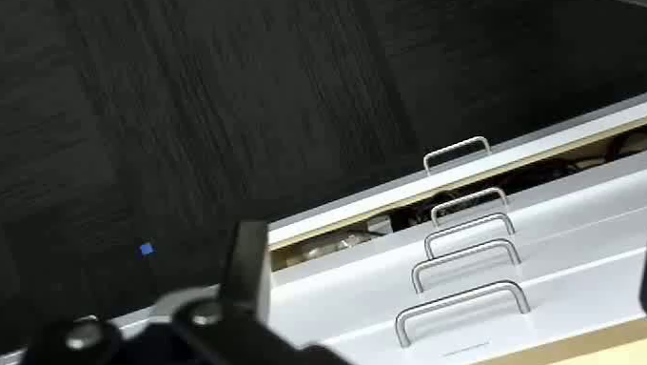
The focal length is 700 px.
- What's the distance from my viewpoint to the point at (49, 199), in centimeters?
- about 152.3 cm
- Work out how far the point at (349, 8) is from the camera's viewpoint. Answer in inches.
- about 51.7 in
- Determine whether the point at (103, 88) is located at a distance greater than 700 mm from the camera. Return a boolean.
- true
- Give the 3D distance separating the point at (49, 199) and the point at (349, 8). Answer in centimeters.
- about 76.9 cm
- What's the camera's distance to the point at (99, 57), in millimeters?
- about 1449 mm
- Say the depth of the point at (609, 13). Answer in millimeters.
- about 1218 mm
